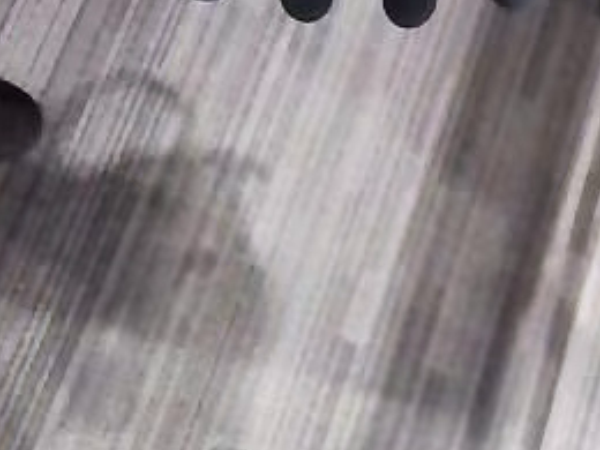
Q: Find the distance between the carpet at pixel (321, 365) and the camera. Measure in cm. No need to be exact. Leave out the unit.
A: 67
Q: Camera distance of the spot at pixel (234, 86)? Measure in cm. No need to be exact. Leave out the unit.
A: 63
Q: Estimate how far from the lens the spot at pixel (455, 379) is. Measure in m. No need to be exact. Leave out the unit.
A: 0.72
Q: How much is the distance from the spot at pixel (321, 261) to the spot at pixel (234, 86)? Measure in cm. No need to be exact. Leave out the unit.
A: 18
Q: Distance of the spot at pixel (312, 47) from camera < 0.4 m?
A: No.
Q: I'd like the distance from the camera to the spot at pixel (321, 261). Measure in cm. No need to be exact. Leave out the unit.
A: 67
